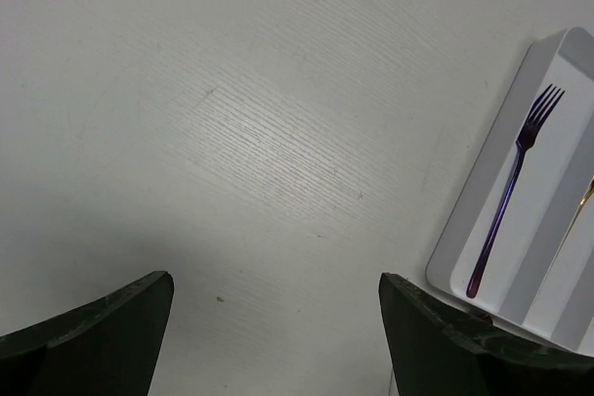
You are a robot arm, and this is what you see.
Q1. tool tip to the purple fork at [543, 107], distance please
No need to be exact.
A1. 370 mm.

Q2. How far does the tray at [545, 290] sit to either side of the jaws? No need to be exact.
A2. Right: 281 mm.

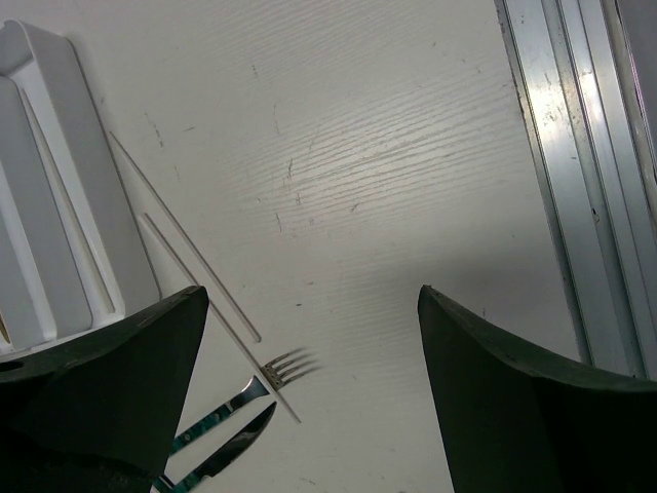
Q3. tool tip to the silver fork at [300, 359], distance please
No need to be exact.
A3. 204 mm.

